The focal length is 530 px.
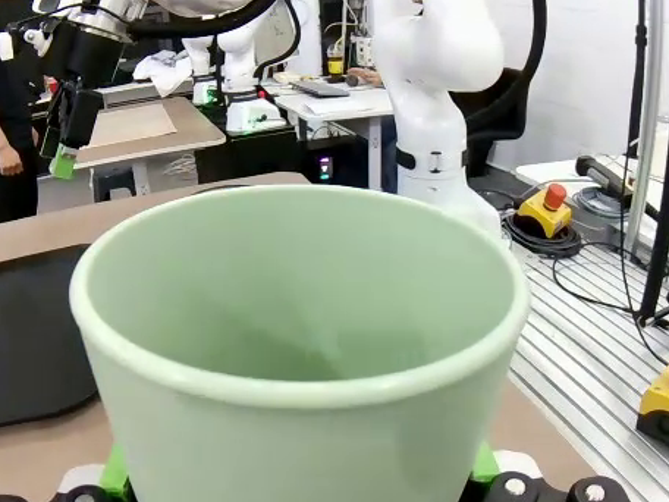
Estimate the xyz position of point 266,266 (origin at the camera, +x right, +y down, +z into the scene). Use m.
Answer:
(-0.017, 0.004, 0.131)

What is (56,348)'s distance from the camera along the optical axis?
461mm

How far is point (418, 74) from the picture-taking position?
75.1 centimetres

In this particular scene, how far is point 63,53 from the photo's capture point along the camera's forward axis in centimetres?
49.8

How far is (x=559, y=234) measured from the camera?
0.952 metres

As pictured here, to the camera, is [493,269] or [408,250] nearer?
[493,269]

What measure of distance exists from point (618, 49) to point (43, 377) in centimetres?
290.4

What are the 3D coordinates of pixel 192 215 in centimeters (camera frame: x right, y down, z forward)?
(-3.2, -0.8, 11.7)

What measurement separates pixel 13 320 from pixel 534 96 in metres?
3.263

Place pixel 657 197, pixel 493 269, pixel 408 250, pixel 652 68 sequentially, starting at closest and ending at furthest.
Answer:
pixel 493 269, pixel 408 250, pixel 652 68, pixel 657 197

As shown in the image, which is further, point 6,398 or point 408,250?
point 6,398

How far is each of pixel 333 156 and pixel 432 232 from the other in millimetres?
2755

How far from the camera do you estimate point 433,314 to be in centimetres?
12.0

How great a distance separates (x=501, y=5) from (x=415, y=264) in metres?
3.627

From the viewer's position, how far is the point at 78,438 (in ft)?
1.166

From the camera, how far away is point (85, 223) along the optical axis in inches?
30.44

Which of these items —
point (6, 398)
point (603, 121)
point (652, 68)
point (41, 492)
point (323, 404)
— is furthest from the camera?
point (603, 121)

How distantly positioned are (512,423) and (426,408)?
33.4cm

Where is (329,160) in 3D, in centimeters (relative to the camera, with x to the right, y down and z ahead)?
(-2.5, -48.3, 282.0)

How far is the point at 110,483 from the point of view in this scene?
9.7 cm

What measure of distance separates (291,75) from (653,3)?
2366 mm

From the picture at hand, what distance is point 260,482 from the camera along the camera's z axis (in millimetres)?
69
